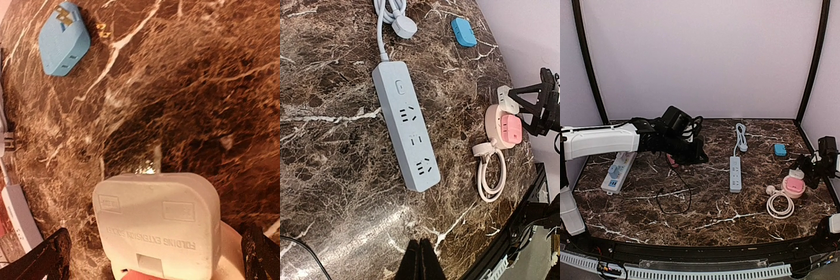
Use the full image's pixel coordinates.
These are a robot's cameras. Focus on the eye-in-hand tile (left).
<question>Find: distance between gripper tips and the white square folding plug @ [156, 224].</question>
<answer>Approx. 0.017 meters</answer>
